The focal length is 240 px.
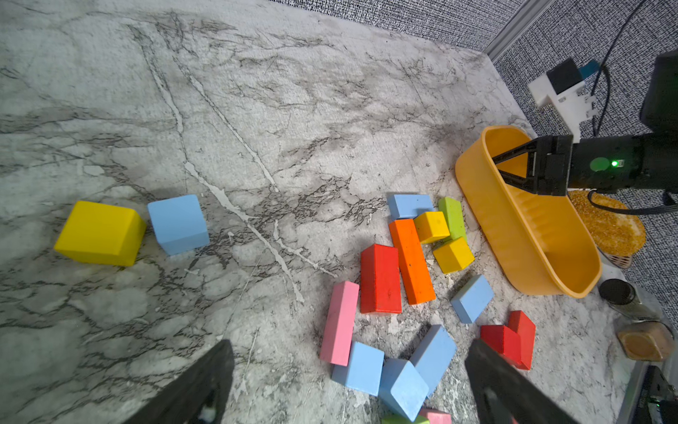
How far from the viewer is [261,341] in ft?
0.60

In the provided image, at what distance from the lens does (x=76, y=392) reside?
0.444 feet

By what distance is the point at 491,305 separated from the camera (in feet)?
1.00

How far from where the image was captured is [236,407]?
16.3 centimetres

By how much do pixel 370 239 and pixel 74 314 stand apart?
0.23 m

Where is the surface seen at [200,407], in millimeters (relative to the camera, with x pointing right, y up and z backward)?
(-51, -63, -83)

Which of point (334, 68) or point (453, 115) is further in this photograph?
point (453, 115)

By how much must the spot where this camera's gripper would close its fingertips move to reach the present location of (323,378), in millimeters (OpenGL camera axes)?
(-19, -74, -98)

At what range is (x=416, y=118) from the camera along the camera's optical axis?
38.2 cm

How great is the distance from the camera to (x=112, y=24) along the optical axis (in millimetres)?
220

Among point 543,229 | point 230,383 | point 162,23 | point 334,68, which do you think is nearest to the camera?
point 230,383

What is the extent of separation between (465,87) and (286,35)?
0.38 metres

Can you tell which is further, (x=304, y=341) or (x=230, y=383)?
(x=304, y=341)

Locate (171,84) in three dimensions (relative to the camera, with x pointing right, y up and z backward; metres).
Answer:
(-0.166, 0.115, -0.224)

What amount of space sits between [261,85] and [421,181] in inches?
9.08

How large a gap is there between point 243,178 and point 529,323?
37.7 cm

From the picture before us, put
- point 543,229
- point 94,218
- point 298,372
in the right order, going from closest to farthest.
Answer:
point 94,218
point 298,372
point 543,229

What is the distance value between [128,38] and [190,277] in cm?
22.1

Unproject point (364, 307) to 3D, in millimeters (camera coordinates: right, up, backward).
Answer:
(17, -80, -219)

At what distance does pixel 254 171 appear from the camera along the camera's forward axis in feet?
0.76

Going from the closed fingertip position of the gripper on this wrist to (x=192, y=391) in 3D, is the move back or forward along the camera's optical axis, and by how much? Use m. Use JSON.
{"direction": "back", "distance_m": 0.020}

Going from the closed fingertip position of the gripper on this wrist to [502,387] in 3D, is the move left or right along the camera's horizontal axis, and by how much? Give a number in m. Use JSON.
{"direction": "right", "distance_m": 0.042}

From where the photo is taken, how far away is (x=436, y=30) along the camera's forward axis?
53.5cm

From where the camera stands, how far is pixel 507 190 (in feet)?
0.97

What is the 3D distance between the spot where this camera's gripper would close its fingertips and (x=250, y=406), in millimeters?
124

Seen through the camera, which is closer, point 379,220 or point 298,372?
point 298,372

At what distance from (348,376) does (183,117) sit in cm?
25.0
